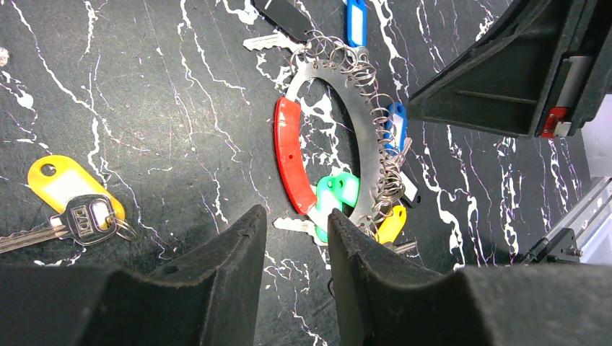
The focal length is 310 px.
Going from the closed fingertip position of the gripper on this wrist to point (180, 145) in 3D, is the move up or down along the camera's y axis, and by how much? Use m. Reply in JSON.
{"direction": "up", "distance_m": 0.035}

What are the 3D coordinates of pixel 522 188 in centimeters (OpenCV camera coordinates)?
(28.1, 1.6, 39.1)

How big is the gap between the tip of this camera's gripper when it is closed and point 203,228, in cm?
6.9

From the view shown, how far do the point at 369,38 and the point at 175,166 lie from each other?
0.191 meters

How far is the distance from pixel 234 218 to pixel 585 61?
8.44 inches

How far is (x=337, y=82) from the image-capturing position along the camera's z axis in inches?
9.59

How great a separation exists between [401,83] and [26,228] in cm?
28.2

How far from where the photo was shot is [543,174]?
1.388 feet

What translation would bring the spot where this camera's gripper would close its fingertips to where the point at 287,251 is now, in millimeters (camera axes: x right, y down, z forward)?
(-6, 34, 66)

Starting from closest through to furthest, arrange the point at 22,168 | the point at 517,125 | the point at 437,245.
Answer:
the point at 22,168 < the point at 517,125 < the point at 437,245

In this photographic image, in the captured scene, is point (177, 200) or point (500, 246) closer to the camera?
point (177, 200)

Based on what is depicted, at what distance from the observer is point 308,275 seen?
0.733 feet

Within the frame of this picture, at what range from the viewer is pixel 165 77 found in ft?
0.589

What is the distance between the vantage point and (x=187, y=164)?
0.184 metres

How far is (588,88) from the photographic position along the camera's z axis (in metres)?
0.165

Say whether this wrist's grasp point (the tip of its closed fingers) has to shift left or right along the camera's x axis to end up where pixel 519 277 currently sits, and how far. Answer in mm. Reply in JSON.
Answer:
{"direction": "right", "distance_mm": 25}

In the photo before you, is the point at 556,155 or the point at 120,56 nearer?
the point at 120,56

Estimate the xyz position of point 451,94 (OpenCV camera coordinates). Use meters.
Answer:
(0.101, -0.055, 0.208)

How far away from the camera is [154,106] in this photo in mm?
176

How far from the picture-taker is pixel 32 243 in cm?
14.4

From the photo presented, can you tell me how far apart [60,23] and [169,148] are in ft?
0.262

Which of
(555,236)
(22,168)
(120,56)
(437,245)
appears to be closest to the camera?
(22,168)

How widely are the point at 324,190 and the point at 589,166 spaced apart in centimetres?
56.9

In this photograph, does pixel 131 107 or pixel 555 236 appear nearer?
pixel 131 107

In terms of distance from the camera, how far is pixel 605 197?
0.543 m

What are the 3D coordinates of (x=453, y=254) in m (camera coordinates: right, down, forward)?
(0.154, 0.078, 0.311)

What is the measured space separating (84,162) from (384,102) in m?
0.222
